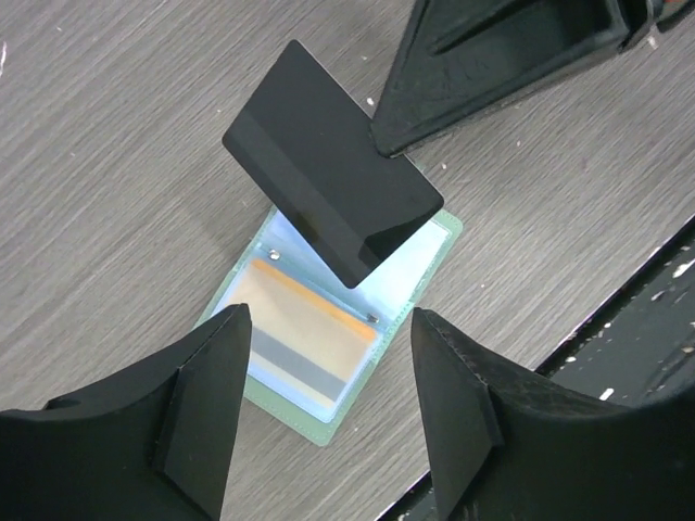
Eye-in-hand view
Please report the distance between the lens and the point at x=514, y=419. Answer: It's roughly 6.7 centimetres from the lens.
From this vantage point, how far off is the point at x=16, y=192? Answer: Estimated at 29.0 centimetres.
What's the camera depth reading for the point at x=480, y=465? Answer: Estimated at 8.1 centimetres.
Could you tell me how far apart the point at x=16, y=192 and the point at x=489, y=207 really are? Answer: The distance is about 29.7 centimetres.
In this picture, how far from the camera is the point at x=63, y=81? Answer: It's about 29.8 centimetres away.
